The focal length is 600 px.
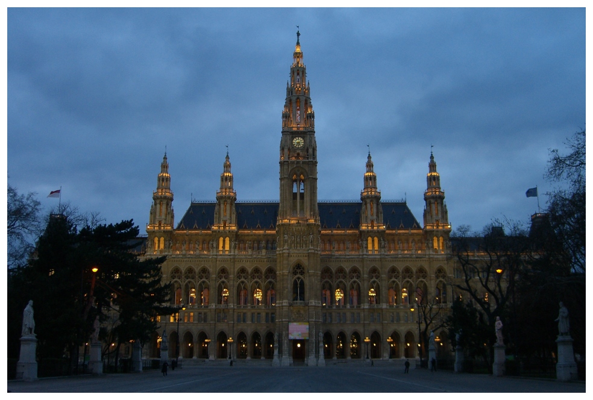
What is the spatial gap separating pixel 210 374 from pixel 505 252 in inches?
1158

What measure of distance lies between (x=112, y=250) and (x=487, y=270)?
3389cm

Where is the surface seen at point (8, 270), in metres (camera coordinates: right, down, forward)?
(-25.02, 6.09, 51.72)

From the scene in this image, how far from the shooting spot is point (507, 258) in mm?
55281

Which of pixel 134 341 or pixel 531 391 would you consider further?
pixel 134 341

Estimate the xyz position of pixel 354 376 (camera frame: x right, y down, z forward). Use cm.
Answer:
(495, 1502, 5078)

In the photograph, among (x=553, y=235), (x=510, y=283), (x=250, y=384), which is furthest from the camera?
(x=510, y=283)

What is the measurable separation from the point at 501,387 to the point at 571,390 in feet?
12.5

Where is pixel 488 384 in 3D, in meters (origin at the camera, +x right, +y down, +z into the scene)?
(11.52, 11.05, 35.78)

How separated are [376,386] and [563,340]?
12.5m

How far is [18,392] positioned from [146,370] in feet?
128

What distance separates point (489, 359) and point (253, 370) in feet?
84.8

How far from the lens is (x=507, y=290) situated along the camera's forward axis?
54031mm

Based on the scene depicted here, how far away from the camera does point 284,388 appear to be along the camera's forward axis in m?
32.3

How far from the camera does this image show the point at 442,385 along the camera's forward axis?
111ft

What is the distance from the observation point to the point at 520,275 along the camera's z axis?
5734 centimetres

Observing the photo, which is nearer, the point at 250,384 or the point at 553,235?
the point at 250,384

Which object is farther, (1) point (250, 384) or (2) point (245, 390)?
(1) point (250, 384)

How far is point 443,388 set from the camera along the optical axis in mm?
31094

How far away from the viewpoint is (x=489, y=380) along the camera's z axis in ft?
132

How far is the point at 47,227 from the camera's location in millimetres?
54969

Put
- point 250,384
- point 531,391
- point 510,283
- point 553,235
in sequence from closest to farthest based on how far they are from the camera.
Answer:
point 531,391 < point 250,384 < point 553,235 < point 510,283

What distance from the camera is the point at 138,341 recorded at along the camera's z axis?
59.2 metres
